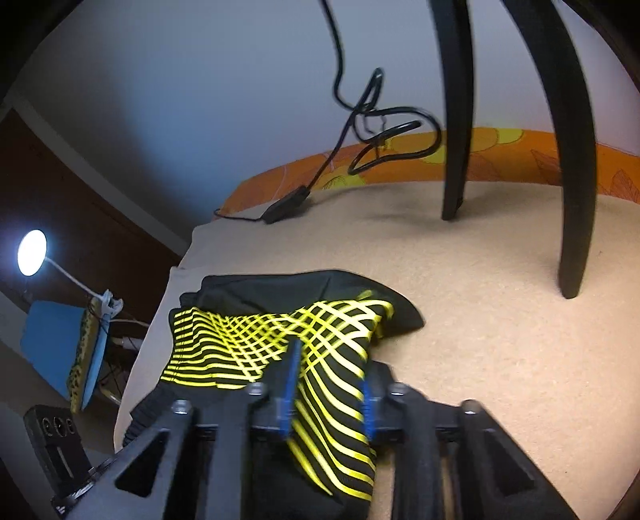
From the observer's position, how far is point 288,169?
31.4cm

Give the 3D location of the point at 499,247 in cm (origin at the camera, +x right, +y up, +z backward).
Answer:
(8.8, 1.5, -9.9)

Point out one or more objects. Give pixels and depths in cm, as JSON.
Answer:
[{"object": "inline switch", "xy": [285, 206], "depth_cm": 22.1}, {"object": "yellow striped panel", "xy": [239, 340], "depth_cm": 15.7}]

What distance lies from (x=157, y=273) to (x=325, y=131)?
4.569ft

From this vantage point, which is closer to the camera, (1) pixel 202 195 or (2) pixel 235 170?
(2) pixel 235 170

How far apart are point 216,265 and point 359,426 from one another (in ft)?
0.802

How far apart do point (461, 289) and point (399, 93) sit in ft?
0.590

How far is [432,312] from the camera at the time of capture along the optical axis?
0.343ft

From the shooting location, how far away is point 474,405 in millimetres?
64

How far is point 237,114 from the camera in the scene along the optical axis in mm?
265

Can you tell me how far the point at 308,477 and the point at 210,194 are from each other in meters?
0.624

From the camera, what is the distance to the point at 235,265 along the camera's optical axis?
23.8 cm

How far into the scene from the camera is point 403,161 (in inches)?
7.04

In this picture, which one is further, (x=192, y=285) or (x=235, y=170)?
(x=235, y=170)

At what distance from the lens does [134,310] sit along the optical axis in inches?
42.65

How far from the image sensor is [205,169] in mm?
445

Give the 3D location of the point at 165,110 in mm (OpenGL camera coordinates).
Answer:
(-279, 298, -295)

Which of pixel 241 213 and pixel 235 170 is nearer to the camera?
pixel 241 213
